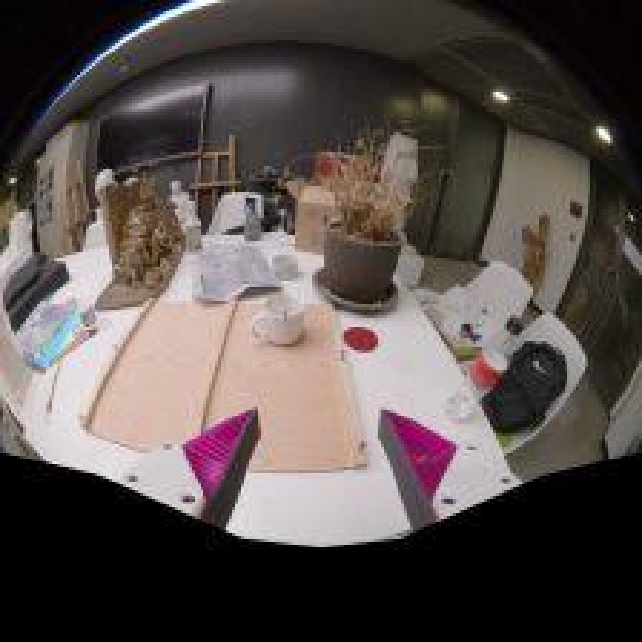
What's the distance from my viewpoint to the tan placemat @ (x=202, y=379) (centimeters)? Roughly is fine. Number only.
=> 45
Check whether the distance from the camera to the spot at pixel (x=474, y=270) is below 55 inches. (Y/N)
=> N
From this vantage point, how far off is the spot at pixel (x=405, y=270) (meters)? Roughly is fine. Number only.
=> 2.36
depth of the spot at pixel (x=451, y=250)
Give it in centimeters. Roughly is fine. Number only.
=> 342
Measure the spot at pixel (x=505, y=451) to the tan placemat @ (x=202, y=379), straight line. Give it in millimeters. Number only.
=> 1040
